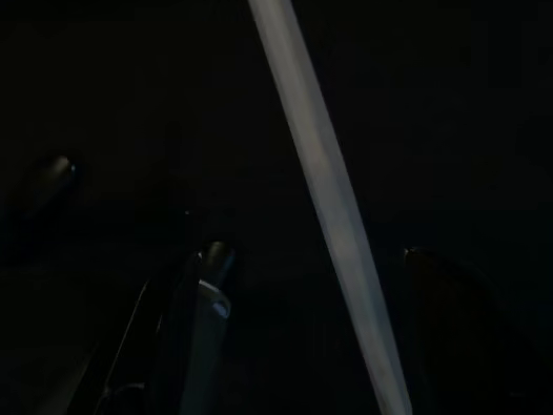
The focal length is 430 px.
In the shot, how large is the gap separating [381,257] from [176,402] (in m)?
0.593

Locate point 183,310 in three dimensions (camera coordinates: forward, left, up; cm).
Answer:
(8.6, 1.9, -2.1)

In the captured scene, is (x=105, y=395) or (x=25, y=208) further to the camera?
(x=25, y=208)

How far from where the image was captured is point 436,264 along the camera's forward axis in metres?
0.096

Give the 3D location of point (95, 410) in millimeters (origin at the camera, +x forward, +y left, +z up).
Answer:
(61, 26, -29)

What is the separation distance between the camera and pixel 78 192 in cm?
64.6

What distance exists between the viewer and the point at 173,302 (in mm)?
81

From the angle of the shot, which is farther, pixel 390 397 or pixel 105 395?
pixel 390 397

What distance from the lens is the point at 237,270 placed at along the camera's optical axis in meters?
0.648

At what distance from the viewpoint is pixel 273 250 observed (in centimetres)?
64.7

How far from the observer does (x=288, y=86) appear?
0.641 m

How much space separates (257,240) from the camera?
0.648 meters

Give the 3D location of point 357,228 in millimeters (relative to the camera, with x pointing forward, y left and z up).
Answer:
(643, -123, -31)

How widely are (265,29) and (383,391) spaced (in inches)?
22.90

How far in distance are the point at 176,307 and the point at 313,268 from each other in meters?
0.574

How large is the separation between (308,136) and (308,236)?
15.3 centimetres

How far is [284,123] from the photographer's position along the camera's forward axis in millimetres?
643

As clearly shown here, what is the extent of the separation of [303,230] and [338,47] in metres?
0.282

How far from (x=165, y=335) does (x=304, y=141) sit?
0.585 m

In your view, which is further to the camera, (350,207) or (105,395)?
(350,207)

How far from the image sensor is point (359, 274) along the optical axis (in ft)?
2.109
